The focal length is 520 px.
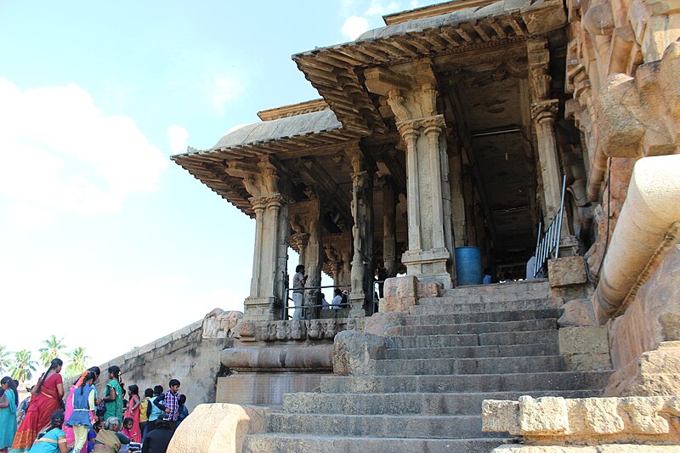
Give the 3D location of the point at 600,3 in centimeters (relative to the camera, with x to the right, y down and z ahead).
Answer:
(195, -167, 391)

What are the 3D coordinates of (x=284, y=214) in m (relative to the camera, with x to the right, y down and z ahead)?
(-1.26, -0.27, 11.80)

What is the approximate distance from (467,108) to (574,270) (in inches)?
237

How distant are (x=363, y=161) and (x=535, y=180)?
12.7ft

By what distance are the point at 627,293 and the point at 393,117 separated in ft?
24.5

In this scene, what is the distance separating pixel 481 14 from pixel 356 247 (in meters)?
5.27

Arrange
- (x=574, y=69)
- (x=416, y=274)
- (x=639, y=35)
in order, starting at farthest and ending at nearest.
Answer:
(x=416, y=274), (x=574, y=69), (x=639, y=35)

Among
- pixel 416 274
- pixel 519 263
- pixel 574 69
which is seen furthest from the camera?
pixel 519 263

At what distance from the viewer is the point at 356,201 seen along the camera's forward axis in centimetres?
1151

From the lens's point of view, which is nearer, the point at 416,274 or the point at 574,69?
the point at 574,69

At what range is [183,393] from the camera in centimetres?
1019

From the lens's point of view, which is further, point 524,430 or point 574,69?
point 574,69

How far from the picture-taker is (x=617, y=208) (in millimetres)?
3496

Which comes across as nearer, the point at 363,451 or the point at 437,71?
the point at 363,451

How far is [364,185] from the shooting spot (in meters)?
11.6

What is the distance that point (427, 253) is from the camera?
792 cm

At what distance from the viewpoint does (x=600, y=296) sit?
13.3 feet

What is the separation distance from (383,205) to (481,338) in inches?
338

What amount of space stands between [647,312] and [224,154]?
946cm

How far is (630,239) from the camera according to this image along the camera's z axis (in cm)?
274

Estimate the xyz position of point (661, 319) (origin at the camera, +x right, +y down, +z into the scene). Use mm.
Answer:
(1524, 439, 2475)

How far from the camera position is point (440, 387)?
4.42 m

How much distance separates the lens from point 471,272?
895 cm
